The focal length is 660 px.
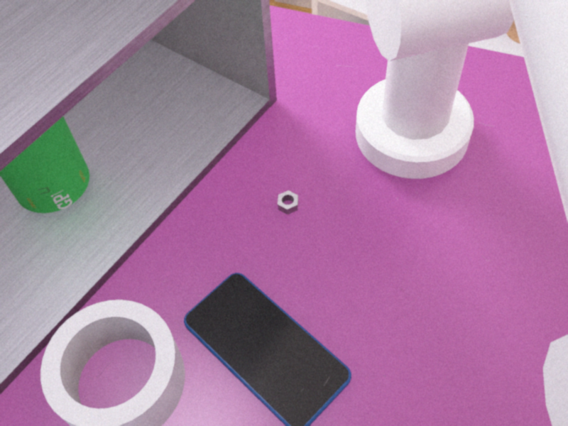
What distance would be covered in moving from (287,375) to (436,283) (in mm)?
161

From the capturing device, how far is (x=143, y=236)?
24.86 inches

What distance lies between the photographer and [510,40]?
1509mm

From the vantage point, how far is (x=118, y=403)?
552mm

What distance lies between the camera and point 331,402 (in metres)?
0.543

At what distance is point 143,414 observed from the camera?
0.500 m

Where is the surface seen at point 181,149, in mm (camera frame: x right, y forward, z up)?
(-106, 683, 66)

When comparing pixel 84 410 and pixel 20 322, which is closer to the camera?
pixel 84 410

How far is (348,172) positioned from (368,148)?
0.108ft

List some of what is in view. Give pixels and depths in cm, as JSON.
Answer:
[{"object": "phone", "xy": [268, 351], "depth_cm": 56.3}, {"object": "nut", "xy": [287, 197], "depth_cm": 65.3}]

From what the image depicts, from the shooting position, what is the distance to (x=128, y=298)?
60.5 centimetres

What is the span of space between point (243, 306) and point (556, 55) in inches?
14.58

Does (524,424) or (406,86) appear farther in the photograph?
(406,86)

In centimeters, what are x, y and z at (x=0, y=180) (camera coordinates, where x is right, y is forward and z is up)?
(-28.8, 67.1, 3.3)

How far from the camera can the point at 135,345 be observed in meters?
0.579

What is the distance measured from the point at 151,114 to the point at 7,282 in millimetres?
228

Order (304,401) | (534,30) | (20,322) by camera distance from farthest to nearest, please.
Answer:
(20,322) > (304,401) > (534,30)

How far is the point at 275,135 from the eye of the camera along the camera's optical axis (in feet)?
2.306
